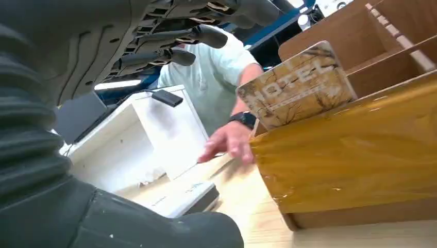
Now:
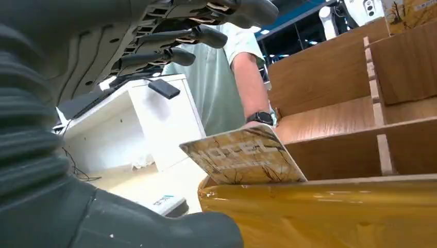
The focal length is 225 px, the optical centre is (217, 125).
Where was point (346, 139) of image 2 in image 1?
[379, 68]
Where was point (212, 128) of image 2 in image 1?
hidden
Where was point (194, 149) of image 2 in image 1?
[250, 90]
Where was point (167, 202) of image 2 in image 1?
[197, 190]
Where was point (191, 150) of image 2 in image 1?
[248, 92]
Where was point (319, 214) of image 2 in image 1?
[376, 121]
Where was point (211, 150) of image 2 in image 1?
[268, 86]
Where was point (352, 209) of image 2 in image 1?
[408, 105]
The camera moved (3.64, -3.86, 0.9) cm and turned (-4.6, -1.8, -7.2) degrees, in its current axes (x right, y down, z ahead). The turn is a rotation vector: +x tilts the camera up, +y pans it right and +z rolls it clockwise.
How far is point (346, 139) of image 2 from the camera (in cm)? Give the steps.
Match in image 1: (379, 68)
Lens distortion: small
Corrected for the turn = (379, 68) rotated by (4.6, 1.8, 7.2) degrees = (401, 69)
Shift in y = 69 − 139 = -70 px
Pixels from centre = 69 − 125 = -56 px
Depth = (focal length × move down − pixels from centre × move ahead) ÷ shift = (225 × (-3.86) − (-56) × 0.9) ÷ (-70) = (-868.5 − (-50.4)) ÷ (-70) = -818.1 ÷ (-70) = 11.7 cm
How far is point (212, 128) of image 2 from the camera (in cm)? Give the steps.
Match in image 1: hidden, so can't triangulate
Depth ≈ 84.9 cm
